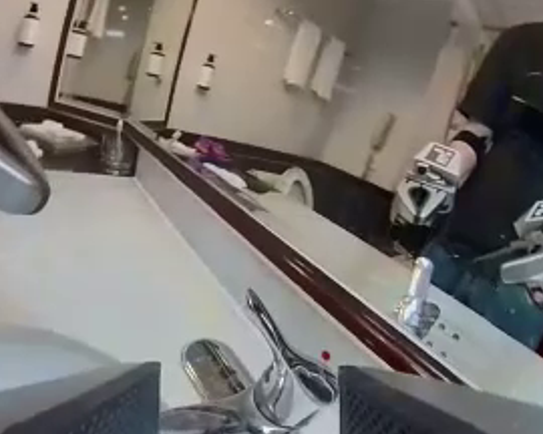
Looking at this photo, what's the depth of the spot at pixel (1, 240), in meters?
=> 0.369 meters
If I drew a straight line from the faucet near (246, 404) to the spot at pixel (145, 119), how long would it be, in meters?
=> 1.390 meters
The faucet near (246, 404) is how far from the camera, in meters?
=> 0.213 meters
